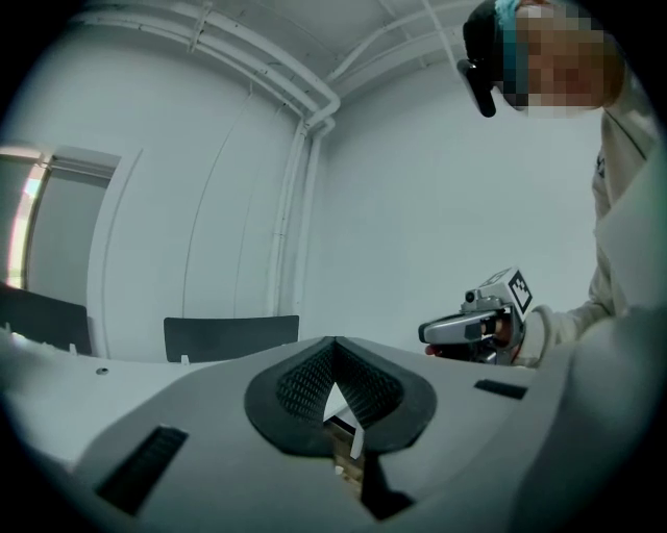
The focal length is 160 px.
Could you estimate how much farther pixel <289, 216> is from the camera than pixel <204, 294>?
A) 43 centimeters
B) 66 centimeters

A) 43 centimeters

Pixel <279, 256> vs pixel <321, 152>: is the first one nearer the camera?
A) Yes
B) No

A) Yes

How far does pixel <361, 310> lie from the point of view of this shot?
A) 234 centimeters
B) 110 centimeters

B) 110 centimeters

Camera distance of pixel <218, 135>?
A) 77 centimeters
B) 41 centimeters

A) 77 centimeters

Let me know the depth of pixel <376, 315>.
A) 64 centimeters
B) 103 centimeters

B) 103 centimeters

